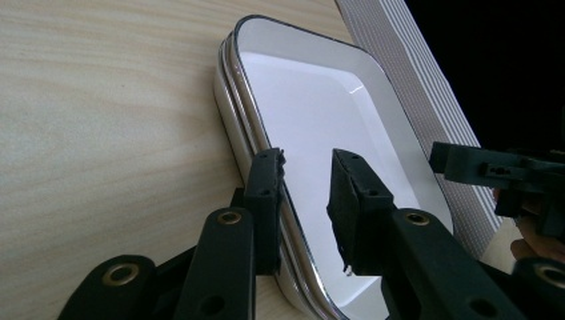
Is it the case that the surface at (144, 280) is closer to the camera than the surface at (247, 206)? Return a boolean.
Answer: True
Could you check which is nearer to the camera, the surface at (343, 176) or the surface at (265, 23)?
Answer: The surface at (343, 176), it seems.
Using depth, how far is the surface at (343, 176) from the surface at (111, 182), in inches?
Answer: Best guess: 3.2 inches.
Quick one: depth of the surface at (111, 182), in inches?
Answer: I'd estimate 4.1 inches.
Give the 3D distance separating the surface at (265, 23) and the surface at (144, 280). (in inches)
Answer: Roughly 5.5 inches.
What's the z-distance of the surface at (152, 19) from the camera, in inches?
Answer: It's about 5.6 inches away.
